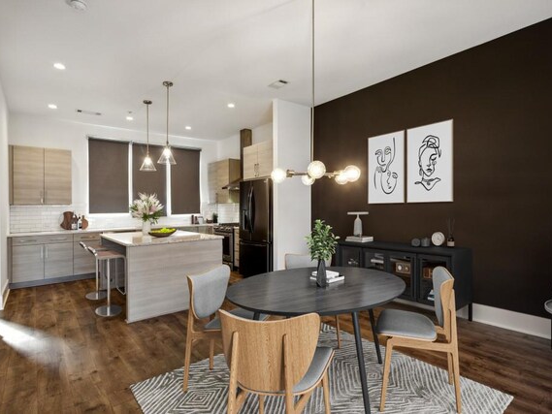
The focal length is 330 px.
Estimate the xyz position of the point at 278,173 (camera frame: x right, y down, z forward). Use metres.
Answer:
(0.03, -0.30, 2.88)

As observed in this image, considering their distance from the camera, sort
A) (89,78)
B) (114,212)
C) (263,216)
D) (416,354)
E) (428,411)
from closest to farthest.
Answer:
(428,411)
(416,354)
(89,78)
(263,216)
(114,212)

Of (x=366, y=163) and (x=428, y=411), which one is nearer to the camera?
(x=428, y=411)

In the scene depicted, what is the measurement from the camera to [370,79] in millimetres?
4388

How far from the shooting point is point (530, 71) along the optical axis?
3214 mm

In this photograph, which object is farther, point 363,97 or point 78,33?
point 363,97

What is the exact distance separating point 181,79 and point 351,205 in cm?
297

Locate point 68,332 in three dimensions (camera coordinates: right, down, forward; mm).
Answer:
(-2189, 1319, 3453)

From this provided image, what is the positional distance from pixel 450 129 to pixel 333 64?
5.14ft

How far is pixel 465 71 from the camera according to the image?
12.0ft

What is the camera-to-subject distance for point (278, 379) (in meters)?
1.49

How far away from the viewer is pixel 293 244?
5.28 metres

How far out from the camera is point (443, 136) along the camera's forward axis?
3840mm

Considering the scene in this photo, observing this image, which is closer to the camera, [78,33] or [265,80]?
[78,33]

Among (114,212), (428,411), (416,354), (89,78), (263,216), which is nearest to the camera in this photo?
(428,411)

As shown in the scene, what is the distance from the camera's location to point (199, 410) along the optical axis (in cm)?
210

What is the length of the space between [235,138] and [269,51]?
407 centimetres

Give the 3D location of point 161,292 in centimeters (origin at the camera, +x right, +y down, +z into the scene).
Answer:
(-139, 103, 397)

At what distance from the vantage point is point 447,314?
6.81 ft

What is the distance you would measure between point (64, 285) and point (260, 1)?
17.6 ft

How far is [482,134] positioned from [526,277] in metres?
1.54

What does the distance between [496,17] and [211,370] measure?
13.1 feet

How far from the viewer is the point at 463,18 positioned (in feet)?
9.86
